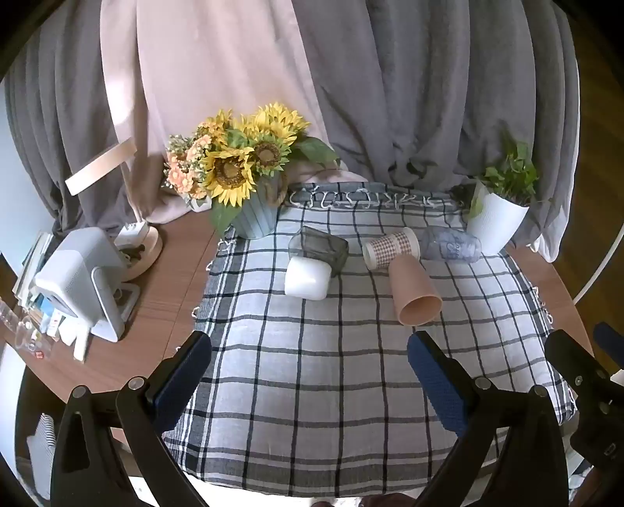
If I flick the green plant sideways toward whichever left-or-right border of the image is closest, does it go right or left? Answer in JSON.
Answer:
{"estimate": "right"}
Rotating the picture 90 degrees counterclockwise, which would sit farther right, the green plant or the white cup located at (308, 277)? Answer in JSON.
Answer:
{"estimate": "the white cup"}
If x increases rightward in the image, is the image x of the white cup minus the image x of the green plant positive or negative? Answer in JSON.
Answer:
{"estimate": "negative"}
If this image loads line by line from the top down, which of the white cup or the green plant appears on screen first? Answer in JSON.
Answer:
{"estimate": "the green plant"}
